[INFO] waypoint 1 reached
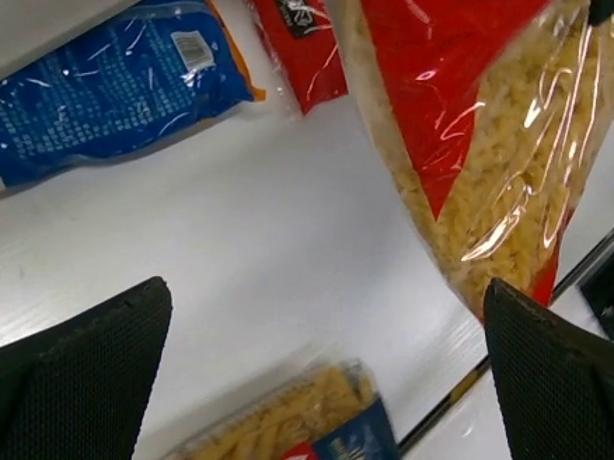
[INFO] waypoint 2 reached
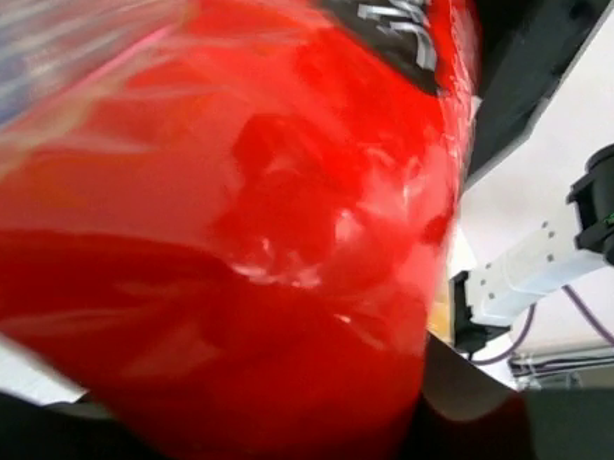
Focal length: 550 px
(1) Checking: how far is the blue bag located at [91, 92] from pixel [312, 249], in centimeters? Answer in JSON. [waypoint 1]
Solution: {"answer_cm": 21}
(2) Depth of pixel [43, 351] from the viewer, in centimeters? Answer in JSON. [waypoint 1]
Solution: {"answer_cm": 10}
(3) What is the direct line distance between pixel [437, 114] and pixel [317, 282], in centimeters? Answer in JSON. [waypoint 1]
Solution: {"answer_cm": 32}
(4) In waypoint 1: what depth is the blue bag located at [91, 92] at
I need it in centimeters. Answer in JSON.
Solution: {"answer_cm": 39}
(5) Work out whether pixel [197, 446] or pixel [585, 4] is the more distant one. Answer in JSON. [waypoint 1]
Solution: {"answer": "pixel [197, 446]"}
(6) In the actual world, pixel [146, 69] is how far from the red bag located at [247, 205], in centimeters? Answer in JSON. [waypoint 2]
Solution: {"answer_cm": 3}
